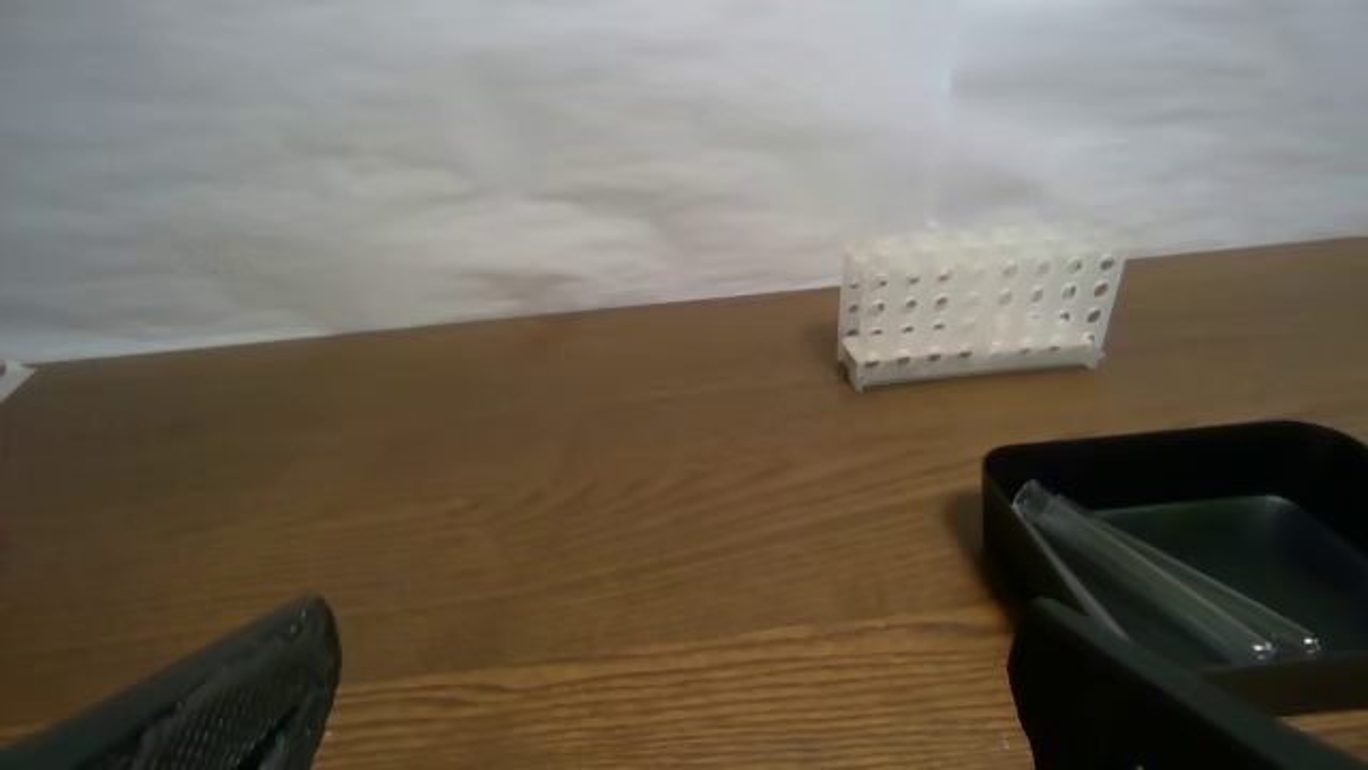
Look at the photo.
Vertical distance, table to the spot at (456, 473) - 0.0 cm
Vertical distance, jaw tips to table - 17.5 cm
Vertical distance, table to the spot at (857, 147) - 12.6 cm
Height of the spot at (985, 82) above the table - 16.9 cm
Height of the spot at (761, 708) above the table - 0.0 cm
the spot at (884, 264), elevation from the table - 8.8 cm
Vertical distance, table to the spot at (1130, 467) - 2.6 cm
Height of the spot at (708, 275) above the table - 2.2 cm
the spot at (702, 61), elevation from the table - 20.1 cm
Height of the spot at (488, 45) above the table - 22.5 cm
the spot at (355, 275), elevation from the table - 5.4 cm
